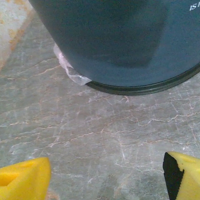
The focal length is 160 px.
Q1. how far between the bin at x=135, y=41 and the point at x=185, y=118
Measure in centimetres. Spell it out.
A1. Ten centimetres

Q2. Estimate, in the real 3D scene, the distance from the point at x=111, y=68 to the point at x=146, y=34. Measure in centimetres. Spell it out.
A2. Five centimetres

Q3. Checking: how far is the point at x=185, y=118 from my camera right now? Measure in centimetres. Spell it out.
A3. Seventeen centimetres

